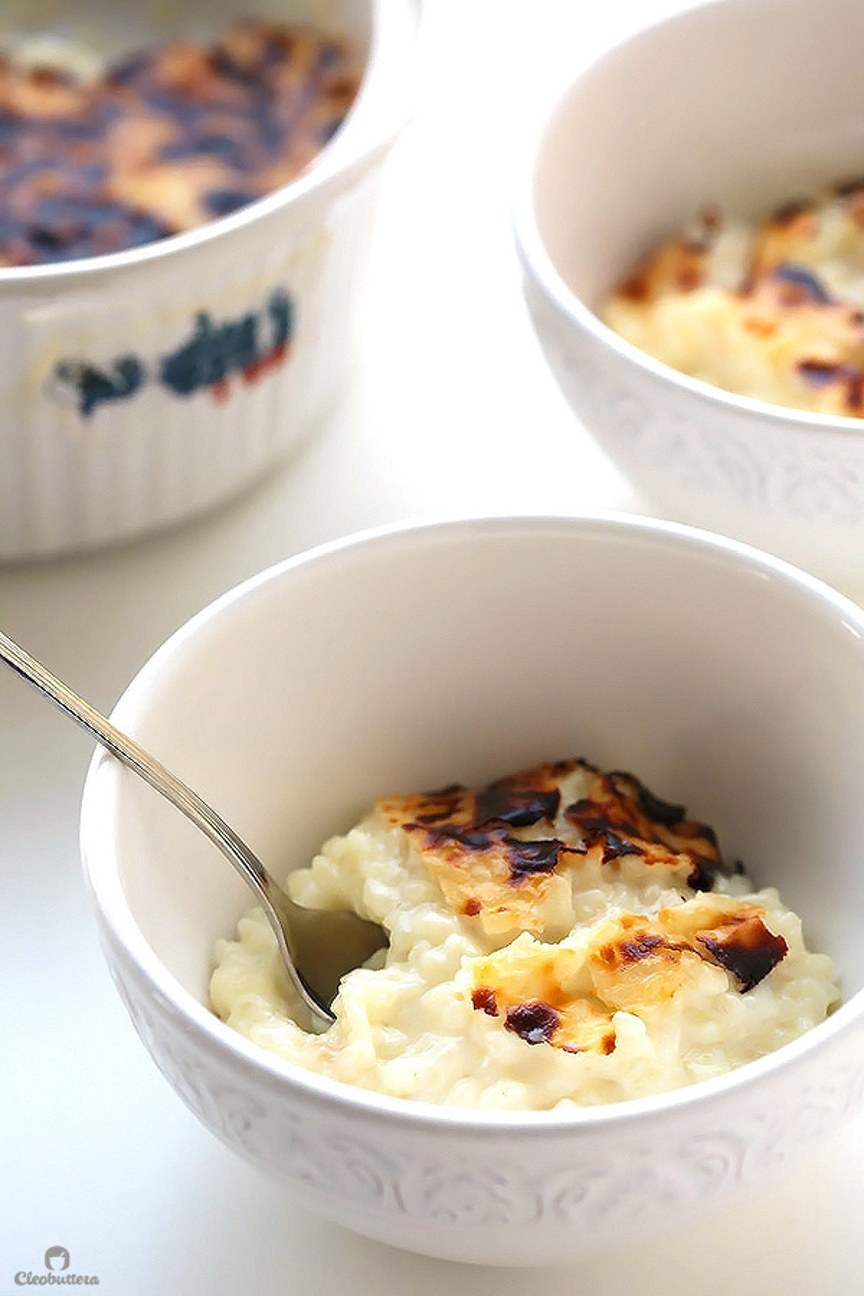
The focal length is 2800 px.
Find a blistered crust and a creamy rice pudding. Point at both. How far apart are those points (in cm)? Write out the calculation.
Blistered crust: pixel (547, 840), depth ≈ 49.3 cm
Creamy rice pudding: pixel (534, 949), depth ≈ 46.5 cm
Offset in the image plane ≈ 1.7 cm
Depth offset = 49.3 − 46.5 = 2.8 cm
Total distance = √(offset in the image plane² + depth offset²) = √(1.7² + 2.8²) = 3.3 cm
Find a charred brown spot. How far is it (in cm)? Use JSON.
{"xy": [745, 949], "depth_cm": 47.2}
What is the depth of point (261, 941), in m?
0.49
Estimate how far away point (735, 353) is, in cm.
58.7
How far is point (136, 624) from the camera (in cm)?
58.8
